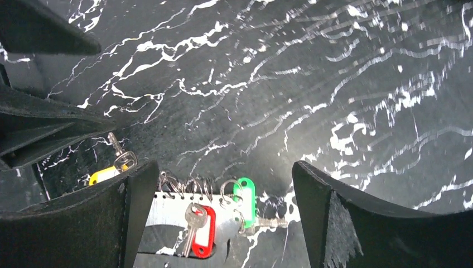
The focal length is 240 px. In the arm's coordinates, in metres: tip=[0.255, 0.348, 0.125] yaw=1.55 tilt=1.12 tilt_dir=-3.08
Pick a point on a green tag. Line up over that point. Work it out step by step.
Green tag: pixel (247, 192)
Spot straight below the gripper: (244, 177)
Offset right in the image ~ 0.002 m
Offset up in the image ~ -0.016 m
Image right, in the arm's axes = (cos(yaw), sin(yaw)) = (cos(1.55), sin(1.55)) = (0.021, 1.000)
Image up, in the arm's axes = (-sin(yaw), cos(yaw)) = (-1.000, 0.021)
Move = offset right * image right + offset up * image up = 0.002 * (0.021, 1.000) + (-0.016) * (-1.000, 0.021) = (0.016, 0.002) m
Goal = tip + move = (0.255, 0.348) + (0.016, 0.002) = (0.271, 0.350) m
Length of the move = sqrt(0.016**2 + 0.002**2) = 0.016 m
Lined up before moving (within 0.02 m)? 0.016 < 0.02, so yes
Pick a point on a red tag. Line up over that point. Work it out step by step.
Red tag: pixel (202, 243)
Spot straight below the gripper: (244, 177)
Offset right in the image ~ -0.041 m
Offset up in the image ~ -0.064 m
Image right, in the arm's axes = (cos(yaw), sin(yaw)) = (cos(1.55), sin(1.55)) = (0.021, 1.000)
Image up, in the arm's axes = (-sin(yaw), cos(yaw)) = (-1.000, 0.021)
Move = offset right * image right + offset up * image up = -0.041 * (0.021, 1.000) + (-0.064) * (-1.000, 0.021) = (0.063, -0.042) m
Goal = tip + move = (0.255, 0.348) + (0.063, -0.042) = (0.318, 0.306) m
Length of the move = sqrt(0.063**2 + (-0.042)**2) = 0.076 m
Lined up before moving (within 0.02 m)? 0.076 >= 0.02, so no
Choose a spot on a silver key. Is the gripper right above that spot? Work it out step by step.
Silver key: pixel (196, 212)
Spot straight below the gripper: (244, 177)
Offset right in the image ~ -0.047 m
Offset up in the image ~ -0.035 m
Image right, in the arm's axes = (cos(yaw), sin(yaw)) = (cos(1.55), sin(1.55)) = (0.021, 1.000)
Image up, in the arm's axes = (-sin(yaw), cos(yaw)) = (-1.000, 0.021)
Move = offset right * image right + offset up * image up = -0.047 * (0.021, 1.000) + (-0.035) * (-1.000, 0.021) = (0.034, -0.048) m
Goal = tip + move = (0.255, 0.348) + (0.034, -0.048) = (0.289, 0.300) m
Length of the move = sqrt(0.034**2 + (-0.048)**2) = 0.059 m
Lined up (within 0.02 m)? 0.059 >= 0.02, so no
